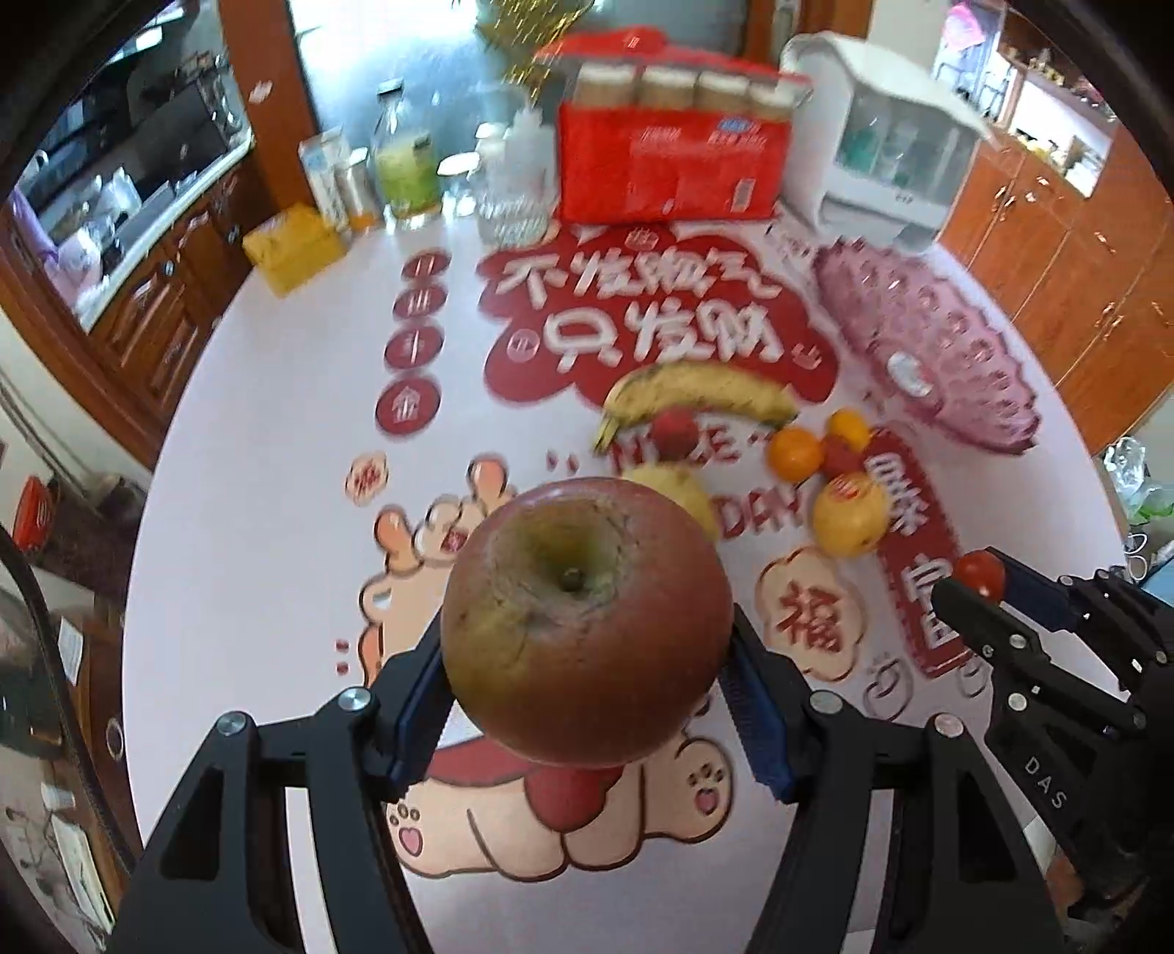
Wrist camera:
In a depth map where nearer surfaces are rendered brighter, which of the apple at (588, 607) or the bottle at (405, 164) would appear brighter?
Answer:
the apple
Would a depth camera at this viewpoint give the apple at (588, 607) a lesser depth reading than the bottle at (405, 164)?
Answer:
yes
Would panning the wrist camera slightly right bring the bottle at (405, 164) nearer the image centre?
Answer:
no
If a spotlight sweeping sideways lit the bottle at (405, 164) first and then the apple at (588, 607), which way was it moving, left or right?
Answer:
right
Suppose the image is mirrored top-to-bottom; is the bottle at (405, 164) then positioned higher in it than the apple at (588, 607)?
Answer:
no
